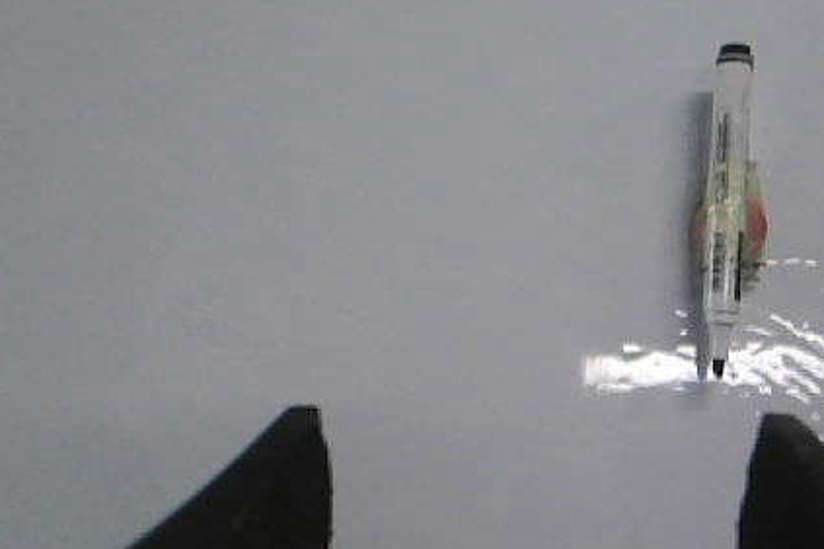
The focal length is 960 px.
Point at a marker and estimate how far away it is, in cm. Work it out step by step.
Location: (723, 222)
Edge pixels: (720, 52), (734, 324)
Size in pixels = √((734 - 720)² + (324 - 52)²) = 272 px
Actual size ≈ 11.1 cm
Distance = focal length · actual size / size in pixels = 960 · 11.1 / 272 = 39.2 cm
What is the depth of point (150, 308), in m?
0.393
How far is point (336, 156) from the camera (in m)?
0.408
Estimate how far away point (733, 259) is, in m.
0.376
